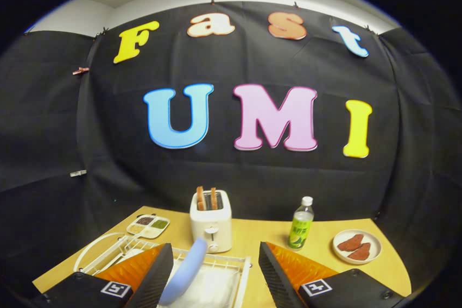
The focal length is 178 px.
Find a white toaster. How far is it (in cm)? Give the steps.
Location: (210, 222)
Opposite edges: (191, 224), (231, 219)
Apparent span = √((231 − 191)² + (224 − 219)²) = 40 px
True span ≈ 11.1 cm
Distance = focal length × true span / apparent span = 178 × 11.1 / 40 = 49.4 cm
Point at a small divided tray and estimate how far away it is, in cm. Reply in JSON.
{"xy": [148, 226], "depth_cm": 60.6}
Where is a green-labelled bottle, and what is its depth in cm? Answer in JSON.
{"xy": [301, 223], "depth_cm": 45.5}
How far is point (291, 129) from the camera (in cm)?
63.2
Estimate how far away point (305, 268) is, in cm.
9.0
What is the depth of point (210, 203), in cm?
54.4
